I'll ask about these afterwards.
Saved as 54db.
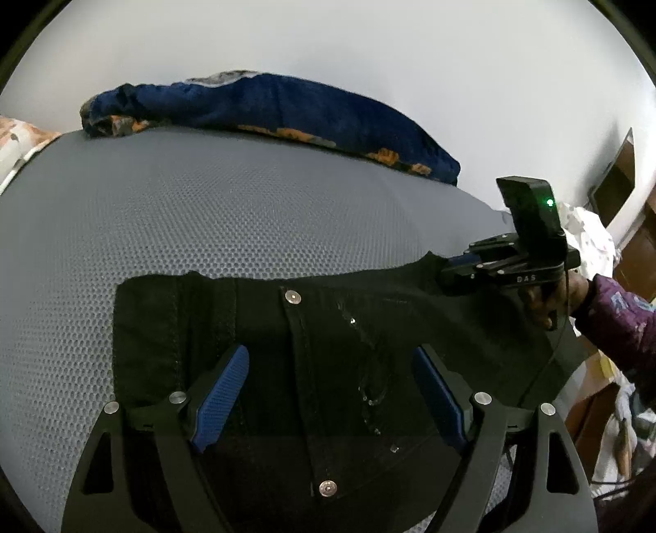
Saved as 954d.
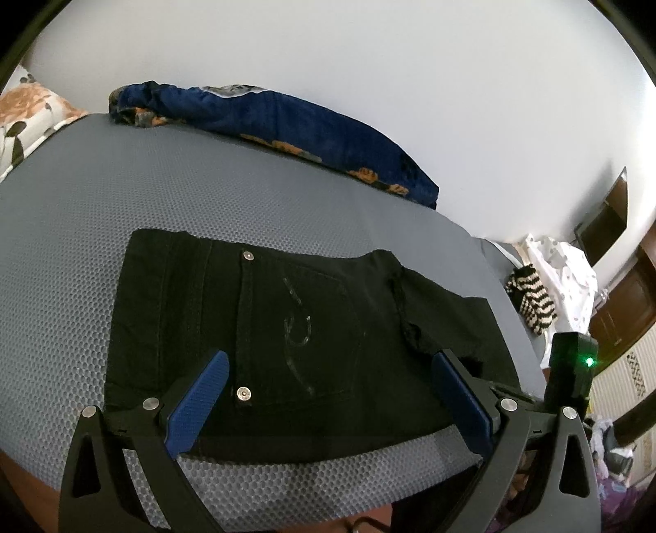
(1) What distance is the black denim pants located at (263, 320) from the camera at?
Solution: 7.5 in
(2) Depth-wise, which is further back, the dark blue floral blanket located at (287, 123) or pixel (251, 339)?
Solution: the dark blue floral blanket located at (287, 123)
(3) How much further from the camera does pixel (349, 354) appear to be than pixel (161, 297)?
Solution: 2.9 in
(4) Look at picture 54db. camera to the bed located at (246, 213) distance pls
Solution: 9.9 in
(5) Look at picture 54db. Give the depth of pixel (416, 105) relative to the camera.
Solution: 18.1 in
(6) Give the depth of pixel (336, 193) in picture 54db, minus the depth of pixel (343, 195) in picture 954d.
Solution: -5.2 in
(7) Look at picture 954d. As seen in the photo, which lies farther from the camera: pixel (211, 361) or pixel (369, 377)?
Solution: pixel (369, 377)
